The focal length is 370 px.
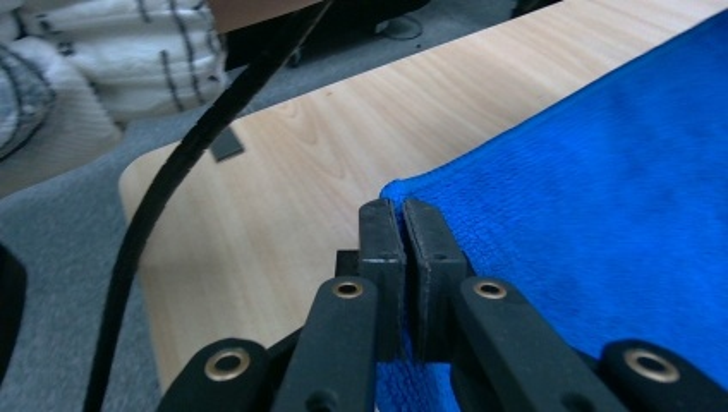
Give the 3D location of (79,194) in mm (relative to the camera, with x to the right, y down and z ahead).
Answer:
(-867, -33, 1133)

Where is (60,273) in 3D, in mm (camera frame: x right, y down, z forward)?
(-782, 177, 958)

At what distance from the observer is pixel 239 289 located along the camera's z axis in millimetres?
194

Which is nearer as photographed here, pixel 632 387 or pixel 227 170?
pixel 632 387

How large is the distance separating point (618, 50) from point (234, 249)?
0.348 m

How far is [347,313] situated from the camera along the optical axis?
0.207 feet

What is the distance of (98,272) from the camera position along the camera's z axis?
3.127ft

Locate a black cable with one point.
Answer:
[163, 198]

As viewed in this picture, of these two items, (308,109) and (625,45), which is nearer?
(308,109)

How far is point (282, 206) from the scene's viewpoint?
0.747 ft

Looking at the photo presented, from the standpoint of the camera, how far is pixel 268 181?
24.2 centimetres

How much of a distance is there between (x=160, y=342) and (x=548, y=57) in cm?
34.9

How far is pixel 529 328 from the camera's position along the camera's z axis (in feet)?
0.192

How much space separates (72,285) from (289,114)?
972mm

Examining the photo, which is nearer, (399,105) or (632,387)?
(632,387)

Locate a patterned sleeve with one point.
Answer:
[127, 59]

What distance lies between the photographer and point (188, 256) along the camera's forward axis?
20.9 centimetres

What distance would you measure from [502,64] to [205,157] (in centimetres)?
24.8

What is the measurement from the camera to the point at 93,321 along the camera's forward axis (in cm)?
86.8
